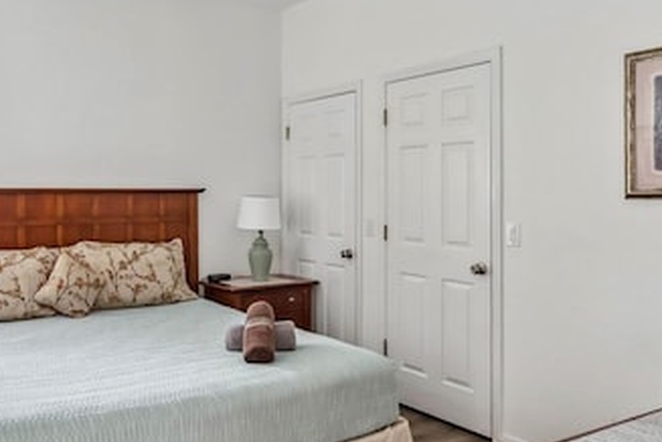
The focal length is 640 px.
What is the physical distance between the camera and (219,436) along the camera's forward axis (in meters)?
2.17

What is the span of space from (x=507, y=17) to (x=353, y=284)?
6.13 feet

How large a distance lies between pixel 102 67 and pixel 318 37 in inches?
60.5

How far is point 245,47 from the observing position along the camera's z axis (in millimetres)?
4772

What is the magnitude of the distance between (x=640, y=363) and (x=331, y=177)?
2242mm

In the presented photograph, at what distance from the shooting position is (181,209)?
4345 millimetres

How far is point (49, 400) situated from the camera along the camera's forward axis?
6.45 feet

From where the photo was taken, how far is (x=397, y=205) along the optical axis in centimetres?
408

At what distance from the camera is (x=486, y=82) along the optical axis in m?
3.59

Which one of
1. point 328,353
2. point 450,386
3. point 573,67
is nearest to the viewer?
point 328,353

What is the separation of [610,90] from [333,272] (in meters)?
2.11

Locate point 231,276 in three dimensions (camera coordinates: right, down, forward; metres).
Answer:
(-0.73, 0.41, 4.61)

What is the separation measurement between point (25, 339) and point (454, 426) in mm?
2393

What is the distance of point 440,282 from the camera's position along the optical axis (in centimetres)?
385

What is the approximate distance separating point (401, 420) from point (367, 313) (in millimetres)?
1486

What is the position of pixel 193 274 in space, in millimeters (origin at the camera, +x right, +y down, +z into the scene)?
(-970, 376, 4395)

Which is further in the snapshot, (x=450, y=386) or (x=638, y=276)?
(x=450, y=386)

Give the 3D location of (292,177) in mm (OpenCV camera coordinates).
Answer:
(-310, -327, 4888)

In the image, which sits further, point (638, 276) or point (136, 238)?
point (136, 238)

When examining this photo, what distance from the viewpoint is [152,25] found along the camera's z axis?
4270mm

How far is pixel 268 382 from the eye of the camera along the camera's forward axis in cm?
236

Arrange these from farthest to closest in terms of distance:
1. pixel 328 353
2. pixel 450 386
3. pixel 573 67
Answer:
pixel 450 386 → pixel 573 67 → pixel 328 353
